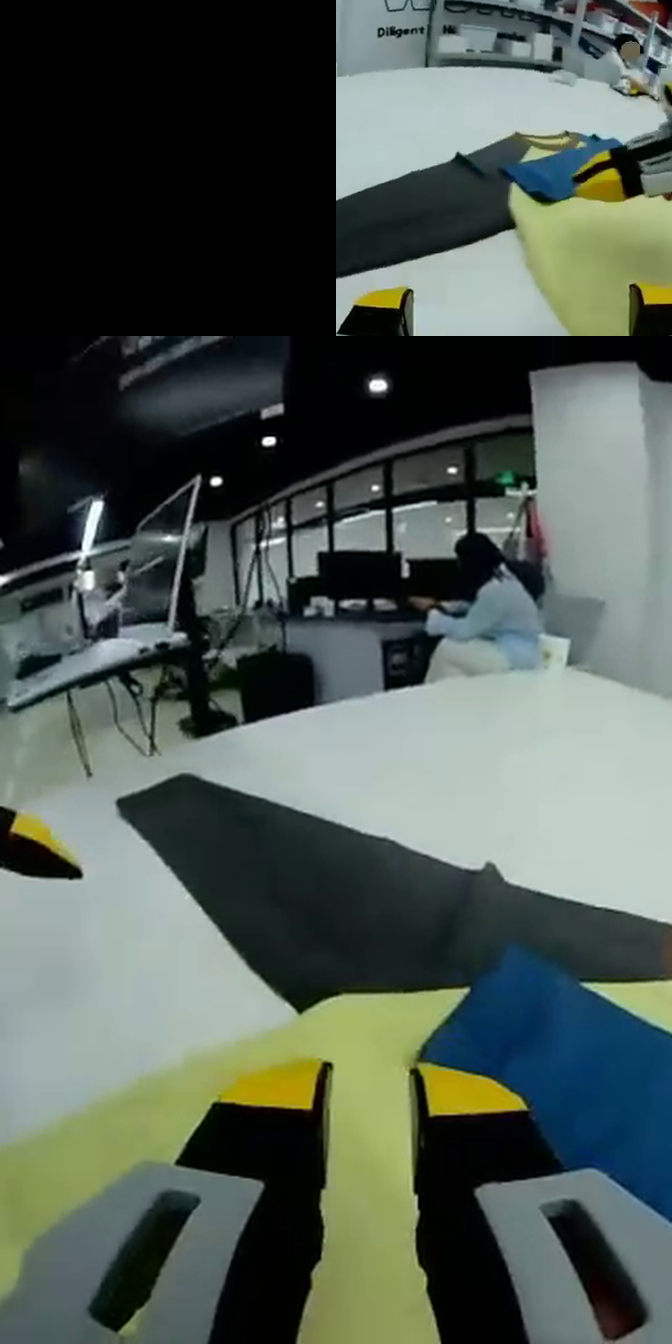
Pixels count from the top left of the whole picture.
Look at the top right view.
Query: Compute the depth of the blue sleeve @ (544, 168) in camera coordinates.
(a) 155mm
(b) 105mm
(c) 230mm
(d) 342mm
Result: (d) 342mm
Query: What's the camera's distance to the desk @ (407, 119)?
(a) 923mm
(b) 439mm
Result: (b) 439mm
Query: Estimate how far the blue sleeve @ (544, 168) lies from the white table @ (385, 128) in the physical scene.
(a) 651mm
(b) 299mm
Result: (b) 299mm
